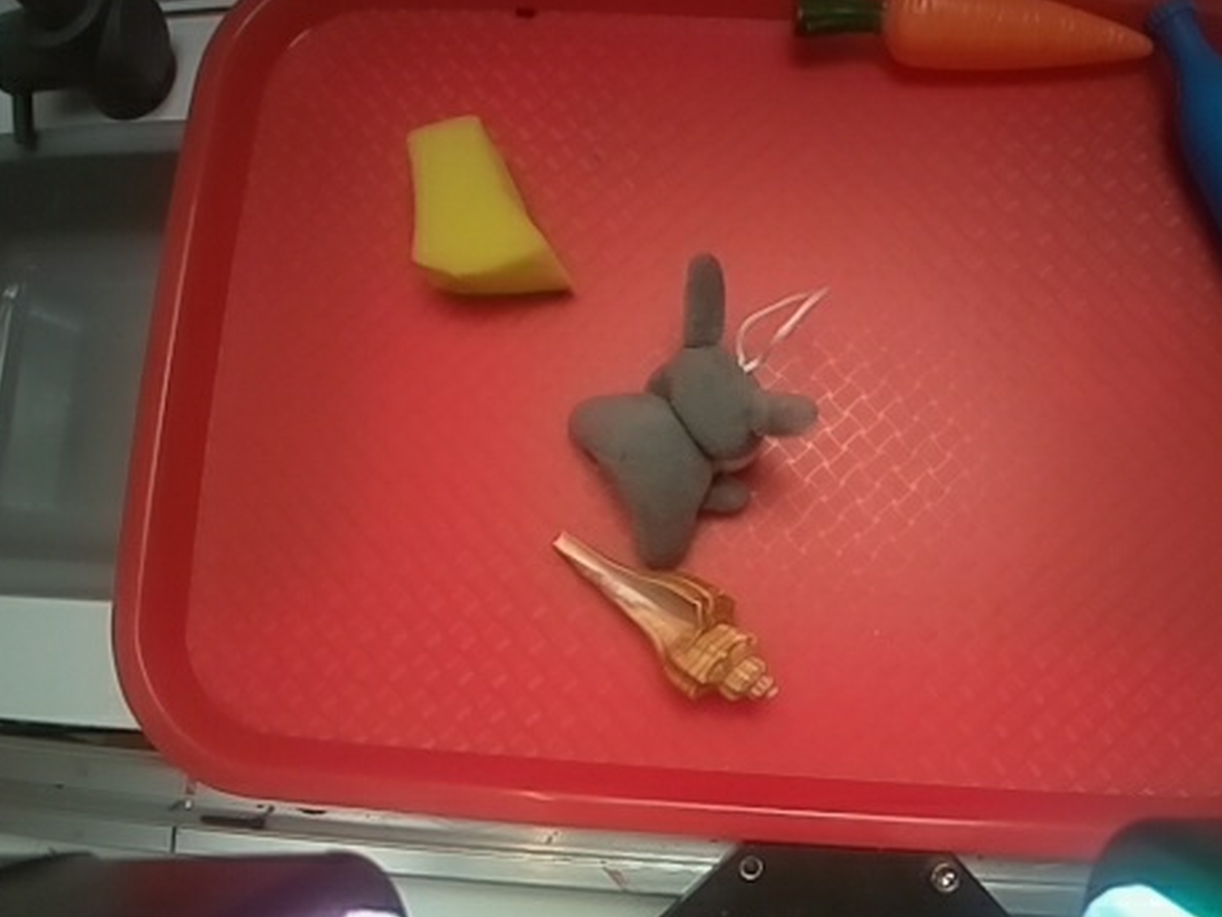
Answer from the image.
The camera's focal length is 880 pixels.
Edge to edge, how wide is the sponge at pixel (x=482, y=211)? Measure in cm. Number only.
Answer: 4
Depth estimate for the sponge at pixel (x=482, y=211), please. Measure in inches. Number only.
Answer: 11
